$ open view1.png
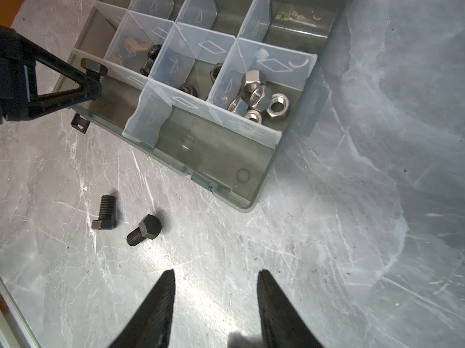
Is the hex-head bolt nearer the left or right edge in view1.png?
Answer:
Left
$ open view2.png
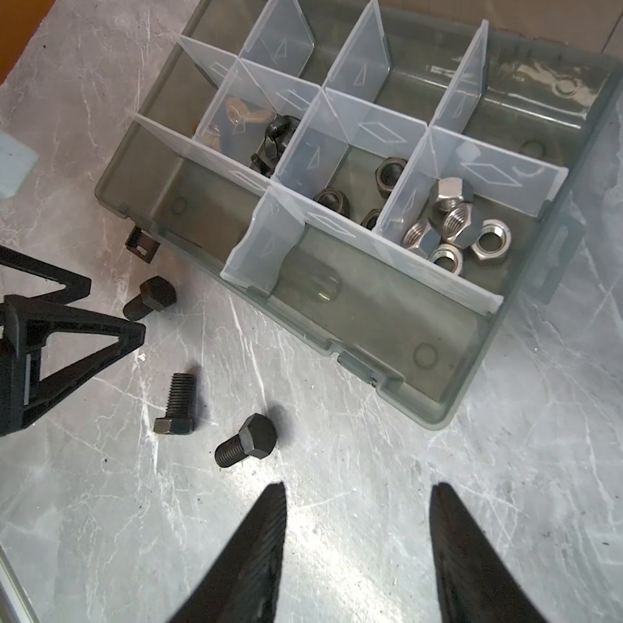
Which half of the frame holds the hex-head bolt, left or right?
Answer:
Left
